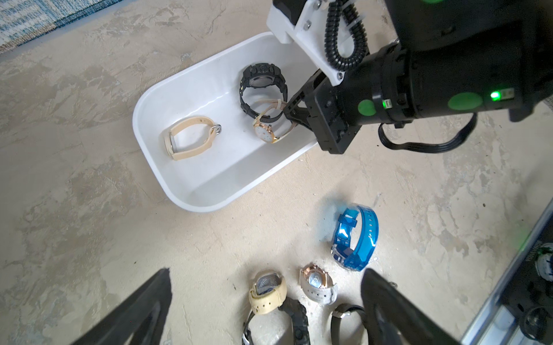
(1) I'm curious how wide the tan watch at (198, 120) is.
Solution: Something like 7.7 centimetres.
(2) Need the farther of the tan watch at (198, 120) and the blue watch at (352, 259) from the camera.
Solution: The tan watch is further away.
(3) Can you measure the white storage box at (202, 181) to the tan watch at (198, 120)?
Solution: They're about 8.6 centimetres apart.
